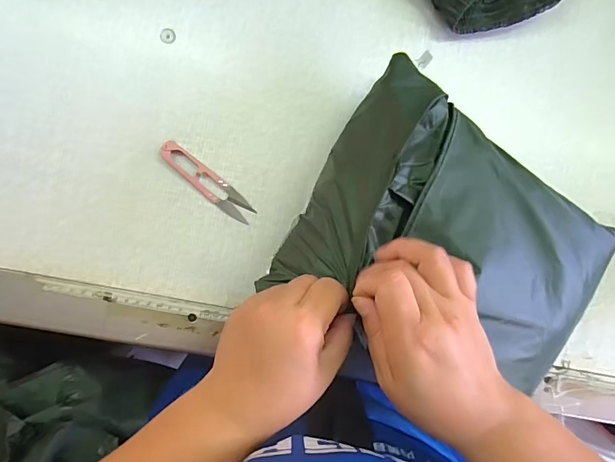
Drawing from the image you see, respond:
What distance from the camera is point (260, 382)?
0.812 feet

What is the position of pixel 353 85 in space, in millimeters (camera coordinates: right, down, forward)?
(45, -142, 402)

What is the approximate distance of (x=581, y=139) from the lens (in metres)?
0.432

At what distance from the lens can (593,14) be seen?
1.377ft

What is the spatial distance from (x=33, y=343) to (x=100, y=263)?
0.643 metres

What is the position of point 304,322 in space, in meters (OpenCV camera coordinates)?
(-0.002, 0.055, 0.250)

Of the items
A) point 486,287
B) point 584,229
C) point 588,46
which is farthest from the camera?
point 588,46

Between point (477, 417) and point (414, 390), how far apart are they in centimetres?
4.3

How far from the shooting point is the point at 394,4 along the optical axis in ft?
1.327

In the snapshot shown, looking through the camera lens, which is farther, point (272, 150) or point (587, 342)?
point (587, 342)

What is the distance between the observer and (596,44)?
0.421 meters

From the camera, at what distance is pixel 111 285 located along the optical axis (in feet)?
1.270

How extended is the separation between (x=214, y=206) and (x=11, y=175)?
0.187 m

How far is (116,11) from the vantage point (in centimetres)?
39.0

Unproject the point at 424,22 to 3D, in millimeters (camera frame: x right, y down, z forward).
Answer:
(116, -206, 409)

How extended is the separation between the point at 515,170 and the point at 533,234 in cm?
5.6

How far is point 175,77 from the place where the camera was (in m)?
0.391

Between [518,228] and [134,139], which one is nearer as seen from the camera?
[518,228]

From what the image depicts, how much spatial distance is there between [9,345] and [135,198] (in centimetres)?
68.6

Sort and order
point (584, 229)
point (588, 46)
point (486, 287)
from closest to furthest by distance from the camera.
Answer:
point (486, 287), point (584, 229), point (588, 46)

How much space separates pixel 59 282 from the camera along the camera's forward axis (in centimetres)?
38.1

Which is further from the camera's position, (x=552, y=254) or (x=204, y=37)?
(x=204, y=37)

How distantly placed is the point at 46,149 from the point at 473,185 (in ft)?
1.252
